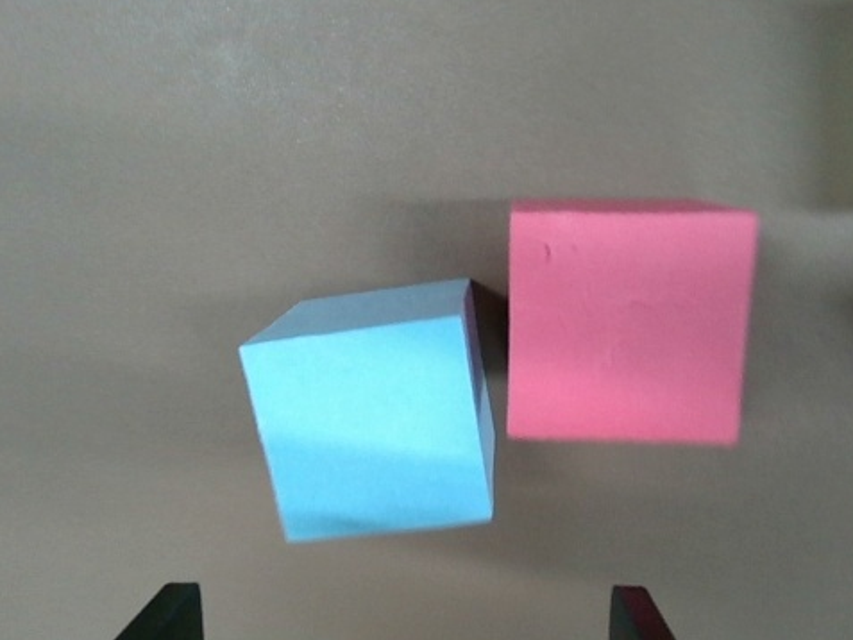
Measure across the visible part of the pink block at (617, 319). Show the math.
Physical size: about 5.8 cm
Edges: (511, 316), (747, 323)
Size in pixels = sqrt((747 - 511)^2 + (323 - 316)^2) = 236 px
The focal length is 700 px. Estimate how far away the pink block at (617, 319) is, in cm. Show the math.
Depth = focal length * physical size / size in pixels = 700 * 5.8 / 236 = 17.2 cm
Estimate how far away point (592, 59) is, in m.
0.210
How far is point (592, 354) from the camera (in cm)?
17.8
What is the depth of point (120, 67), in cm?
21.9
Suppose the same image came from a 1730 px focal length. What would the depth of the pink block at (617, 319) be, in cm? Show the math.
Depth = focal length * physical size / size in pixels = 1730 * 5.8 / 236 = 42.5 cm
